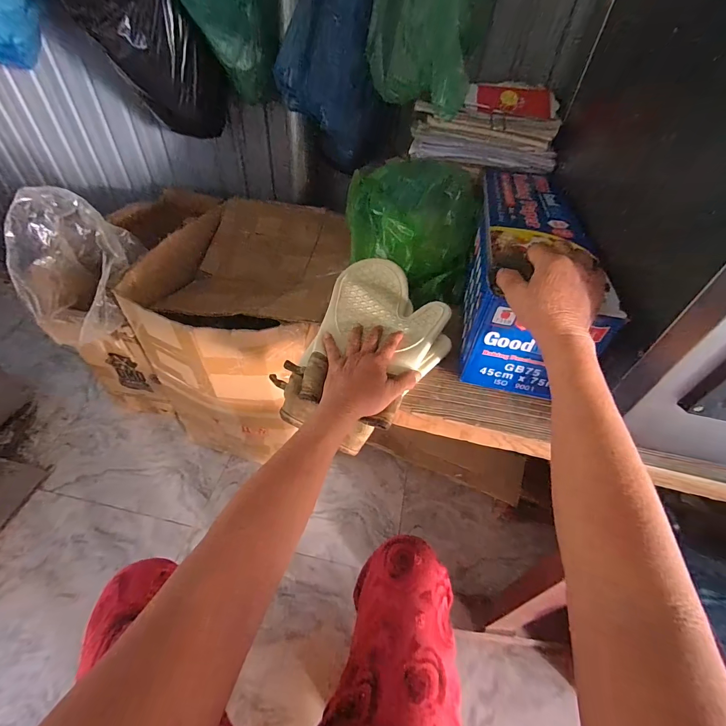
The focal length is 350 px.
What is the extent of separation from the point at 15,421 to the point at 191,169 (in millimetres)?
956

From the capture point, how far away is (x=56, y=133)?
118.2 centimetres

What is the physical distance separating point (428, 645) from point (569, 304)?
0.426 meters

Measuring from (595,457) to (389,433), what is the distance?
1.944 feet

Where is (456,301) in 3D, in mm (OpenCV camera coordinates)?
(163, -106, 599)

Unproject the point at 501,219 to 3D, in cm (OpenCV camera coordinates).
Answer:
(22.1, -22.9, 55.2)

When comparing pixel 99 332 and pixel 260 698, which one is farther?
pixel 99 332

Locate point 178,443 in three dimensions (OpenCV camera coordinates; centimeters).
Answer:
(-54.7, 23.9, 102.2)

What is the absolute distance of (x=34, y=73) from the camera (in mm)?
1058

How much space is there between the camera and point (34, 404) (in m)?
1.052

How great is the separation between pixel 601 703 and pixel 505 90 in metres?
1.017

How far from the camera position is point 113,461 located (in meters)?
0.985

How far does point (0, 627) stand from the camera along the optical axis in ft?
2.329

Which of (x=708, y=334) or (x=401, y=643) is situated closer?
(x=708, y=334)

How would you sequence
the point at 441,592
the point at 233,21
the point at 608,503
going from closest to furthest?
the point at 608,503 → the point at 441,592 → the point at 233,21

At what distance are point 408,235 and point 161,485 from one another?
3.048 ft

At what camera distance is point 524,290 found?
35.0 centimetres

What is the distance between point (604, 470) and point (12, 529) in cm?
125.4

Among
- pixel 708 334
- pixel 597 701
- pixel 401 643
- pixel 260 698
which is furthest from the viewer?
pixel 260 698

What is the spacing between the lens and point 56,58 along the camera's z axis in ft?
3.330

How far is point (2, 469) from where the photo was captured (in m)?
0.945

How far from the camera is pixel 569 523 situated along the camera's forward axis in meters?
0.271

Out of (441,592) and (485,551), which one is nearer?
(441,592)
